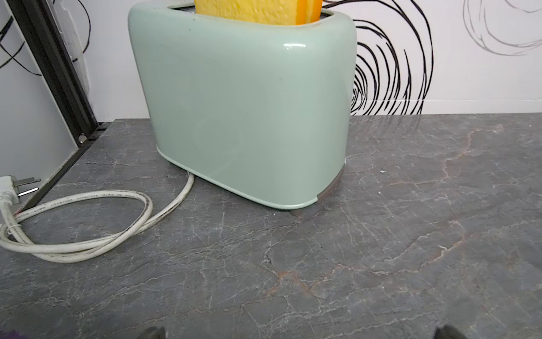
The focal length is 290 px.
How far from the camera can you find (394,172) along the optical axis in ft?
1.136

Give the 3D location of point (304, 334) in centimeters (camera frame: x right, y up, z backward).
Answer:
(2.5, -11.2, -20.6)

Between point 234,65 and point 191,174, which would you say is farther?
point 191,174

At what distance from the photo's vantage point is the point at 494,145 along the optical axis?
1.258 feet

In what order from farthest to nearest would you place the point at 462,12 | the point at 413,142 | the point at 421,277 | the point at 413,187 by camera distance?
1. the point at 462,12
2. the point at 413,142
3. the point at 413,187
4. the point at 421,277

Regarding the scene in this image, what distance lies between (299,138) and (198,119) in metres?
0.106

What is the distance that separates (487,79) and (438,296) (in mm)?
431

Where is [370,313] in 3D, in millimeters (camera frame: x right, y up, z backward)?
(77, -104, -213)

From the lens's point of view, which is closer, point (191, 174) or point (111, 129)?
point (191, 174)

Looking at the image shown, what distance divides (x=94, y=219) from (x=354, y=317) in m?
0.268

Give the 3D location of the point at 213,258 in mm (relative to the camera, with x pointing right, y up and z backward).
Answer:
(-50, -75, -263)

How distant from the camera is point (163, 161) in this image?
1.275ft

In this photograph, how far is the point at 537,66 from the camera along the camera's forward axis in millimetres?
459

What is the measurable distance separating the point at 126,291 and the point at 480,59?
585 millimetres

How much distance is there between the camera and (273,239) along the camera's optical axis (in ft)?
0.903

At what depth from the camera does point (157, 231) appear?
29.3cm

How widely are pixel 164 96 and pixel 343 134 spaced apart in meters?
0.185

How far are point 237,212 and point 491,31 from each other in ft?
1.599

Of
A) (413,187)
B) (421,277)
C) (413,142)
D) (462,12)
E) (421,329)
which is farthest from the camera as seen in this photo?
(462,12)

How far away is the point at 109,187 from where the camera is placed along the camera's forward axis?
354 mm

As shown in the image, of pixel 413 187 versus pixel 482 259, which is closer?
pixel 482 259

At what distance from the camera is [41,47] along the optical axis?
16.85 inches

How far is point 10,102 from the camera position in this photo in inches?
15.65
